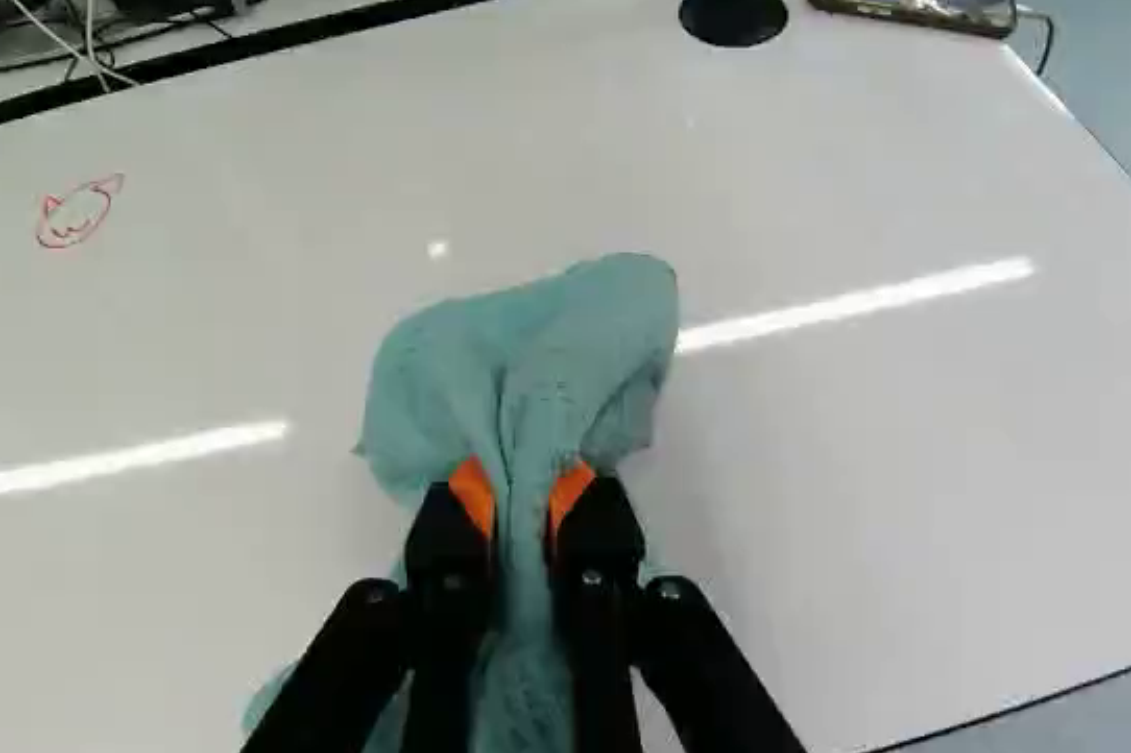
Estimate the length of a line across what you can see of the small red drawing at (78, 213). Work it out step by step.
Actual size ≈ 6.5 cm
Opposite edges: (36, 228), (111, 203)
Apparent size = sqrt((111 - 36)^2 + (228 - 203)^2) = 79 px
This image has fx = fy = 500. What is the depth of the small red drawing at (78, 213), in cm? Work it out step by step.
Depth = focal length * actual size / apparent size = 500 * 6.5 / 79 = 41.1 cm
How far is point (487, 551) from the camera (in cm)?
12.9
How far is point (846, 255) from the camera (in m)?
0.320
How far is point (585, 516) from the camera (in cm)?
13.6
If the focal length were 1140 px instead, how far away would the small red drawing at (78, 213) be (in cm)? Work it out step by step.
Depth = focal length * actual size / apparent size = 1140 * 6.5 / 79 = 93.8 cm
